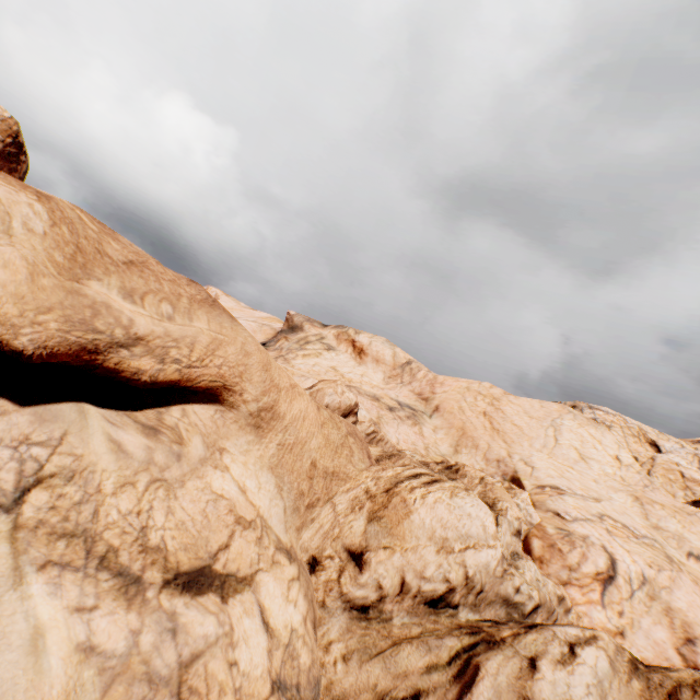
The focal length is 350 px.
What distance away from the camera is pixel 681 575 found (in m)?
13.3

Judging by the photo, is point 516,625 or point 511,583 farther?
point 511,583

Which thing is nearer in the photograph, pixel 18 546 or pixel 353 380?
pixel 18 546

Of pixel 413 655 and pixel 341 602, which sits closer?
pixel 413 655

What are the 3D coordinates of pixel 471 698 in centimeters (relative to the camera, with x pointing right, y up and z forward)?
(210, -600, 603)

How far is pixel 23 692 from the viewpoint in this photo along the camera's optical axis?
3.62 metres

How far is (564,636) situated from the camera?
6.59 m

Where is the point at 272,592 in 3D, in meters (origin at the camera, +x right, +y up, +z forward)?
(-1.59, -4.98, 7.20)

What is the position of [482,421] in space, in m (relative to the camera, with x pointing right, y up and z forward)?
(8.91, -4.80, 23.47)

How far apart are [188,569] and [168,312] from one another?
17.1 feet

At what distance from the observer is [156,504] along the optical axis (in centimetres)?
659

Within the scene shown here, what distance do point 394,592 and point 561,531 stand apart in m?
10.5

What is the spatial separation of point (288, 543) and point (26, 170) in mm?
83265

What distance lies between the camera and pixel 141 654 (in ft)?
15.1

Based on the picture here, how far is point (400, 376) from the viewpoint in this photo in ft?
104

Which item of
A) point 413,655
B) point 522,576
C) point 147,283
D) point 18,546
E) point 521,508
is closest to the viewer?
point 18,546

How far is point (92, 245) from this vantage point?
24.7ft

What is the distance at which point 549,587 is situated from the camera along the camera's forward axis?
946cm

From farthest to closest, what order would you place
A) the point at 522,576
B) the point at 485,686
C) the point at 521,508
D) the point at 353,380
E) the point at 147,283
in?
the point at 353,380
the point at 521,508
the point at 522,576
the point at 147,283
the point at 485,686

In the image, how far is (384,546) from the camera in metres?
8.96

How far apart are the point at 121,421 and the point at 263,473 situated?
3.43m

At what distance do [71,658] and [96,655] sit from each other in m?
0.31

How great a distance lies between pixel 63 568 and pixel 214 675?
2.59 m
